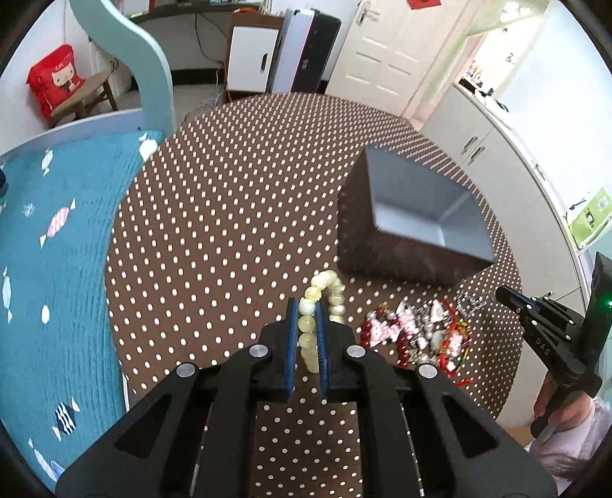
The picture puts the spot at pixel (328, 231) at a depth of 222 mm.
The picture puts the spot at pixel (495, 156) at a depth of 723 mm.
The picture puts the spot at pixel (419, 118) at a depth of 2059 mm.
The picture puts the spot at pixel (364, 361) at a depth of 68 mm.
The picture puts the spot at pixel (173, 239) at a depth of 176 mm.
